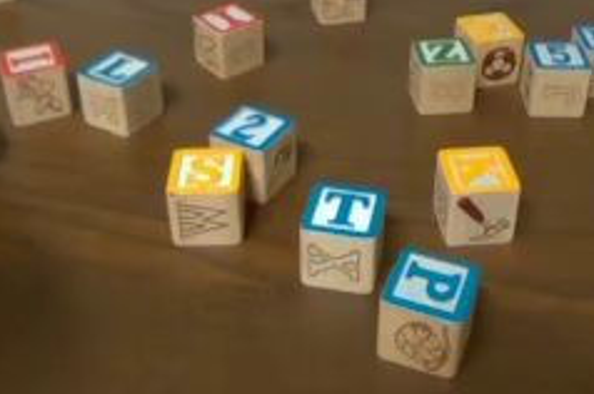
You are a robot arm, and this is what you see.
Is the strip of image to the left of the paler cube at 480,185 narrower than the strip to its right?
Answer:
No
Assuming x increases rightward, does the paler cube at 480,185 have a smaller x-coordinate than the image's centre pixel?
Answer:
No
